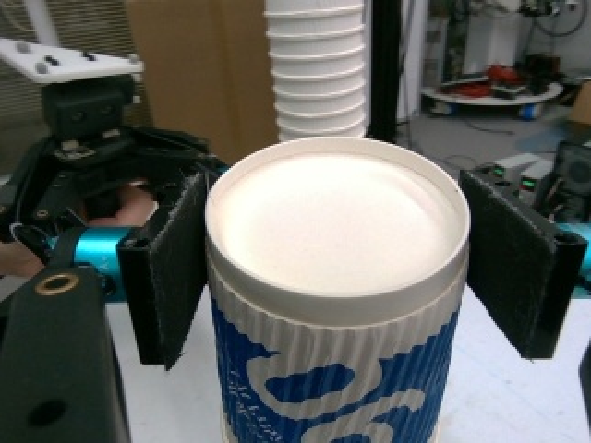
**Distance of the surface at (558, 26) from the lens (metres)? Answer in a sentence.**
The depth at the surface at (558, 26) is 2.90m.

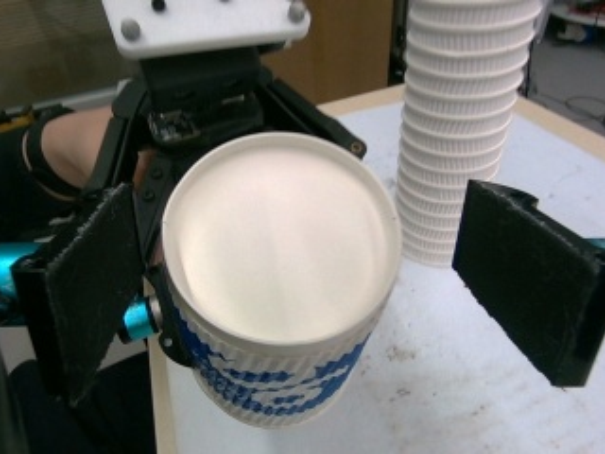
**Distance of the surface at (309, 224) from the lens (metres)? Answer in a sentence.**
The depth at the surface at (309, 224) is 0.09m.

